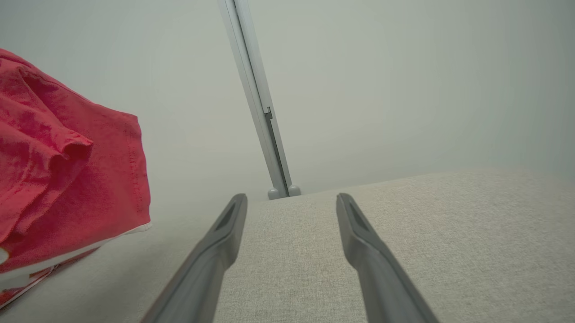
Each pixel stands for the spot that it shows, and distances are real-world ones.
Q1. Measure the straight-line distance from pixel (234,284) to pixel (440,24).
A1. roughly 70.3 centimeters

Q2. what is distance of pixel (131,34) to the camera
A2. roughly 57.8 centimeters

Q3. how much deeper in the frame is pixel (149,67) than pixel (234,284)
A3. roughly 37.5 centimeters

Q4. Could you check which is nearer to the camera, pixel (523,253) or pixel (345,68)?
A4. pixel (523,253)

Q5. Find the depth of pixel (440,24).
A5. roughly 51.7 centimeters

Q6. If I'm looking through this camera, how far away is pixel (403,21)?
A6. roughly 52.3 centimeters

